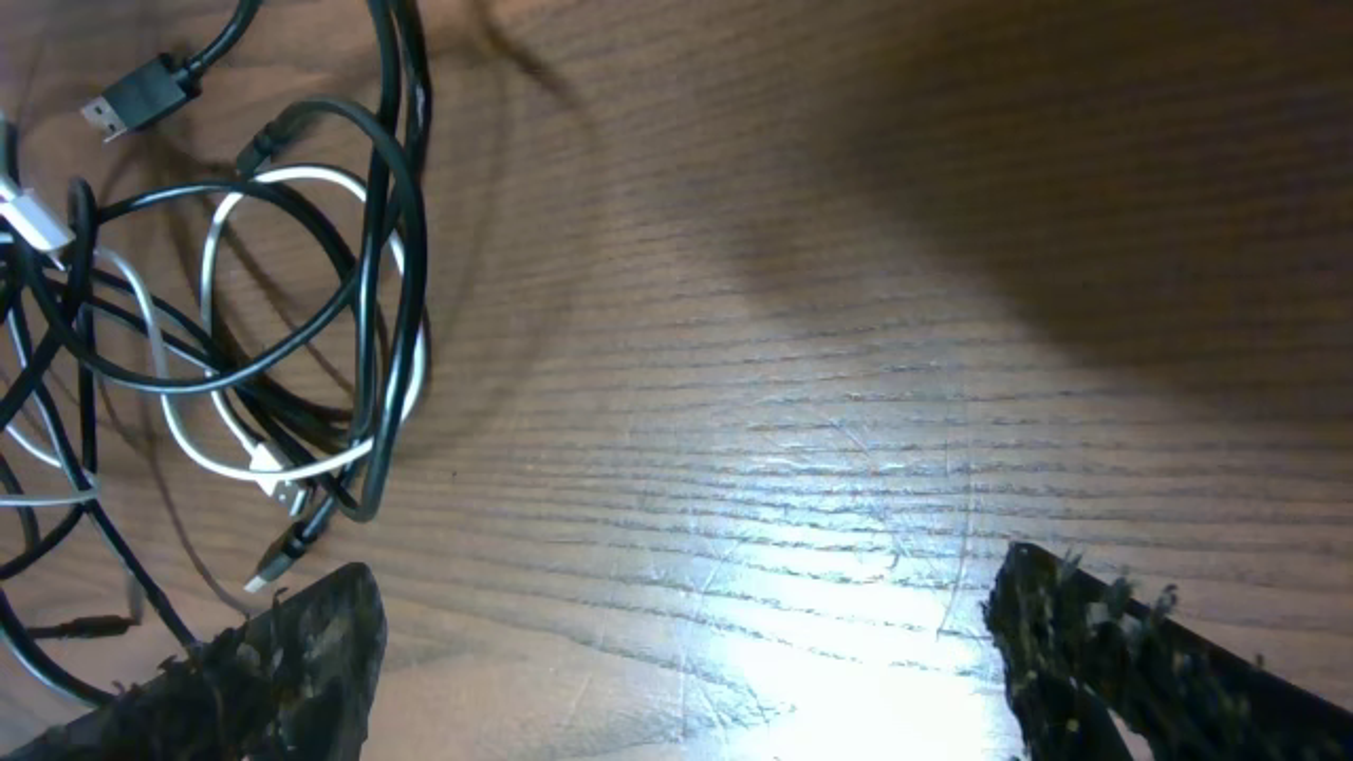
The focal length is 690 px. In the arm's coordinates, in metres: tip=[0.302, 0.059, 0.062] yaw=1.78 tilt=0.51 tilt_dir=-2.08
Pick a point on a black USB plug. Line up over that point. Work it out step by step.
Black USB plug: at (157, 87)
Where the gripper would land: (794, 495)
Offset right in the image ≈ -0.211 m
Offset up in the image ≈ 0.115 m
Image right, in the arm's axes = (cos(yaw), sin(yaw)) = (cos(1.78), sin(1.78)) = (-0.208, 0.978)
Image up, in the arm's axes = (-sin(yaw), cos(yaw)) = (-0.978, -0.208)
Move = offset right × image right + offset up × image up = -0.211 × (-0.208, 0.978) + 0.115 × (-0.978, -0.208) = (-0.069, -0.230) m
New position = tip + move = (0.302, 0.059) + (-0.069, -0.230) = (0.233, -0.171) m
Length of the move = √((-0.069)² + (-0.230)²) = 0.240 m
Lined up before moving (within 0.02 m)? 0.240 ≥ 0.02, so no
